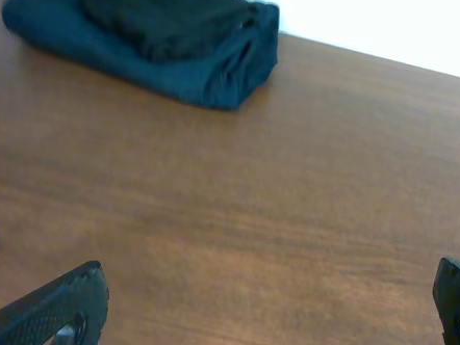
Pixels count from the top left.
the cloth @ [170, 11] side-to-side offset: left by 4.6 inches
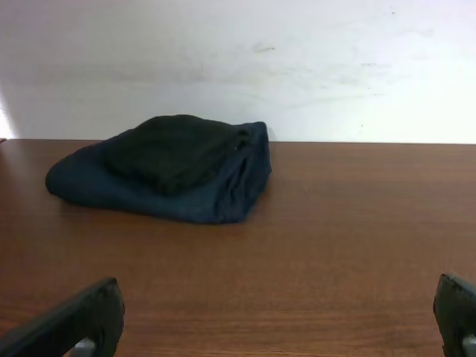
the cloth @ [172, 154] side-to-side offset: left by 5.9 inches
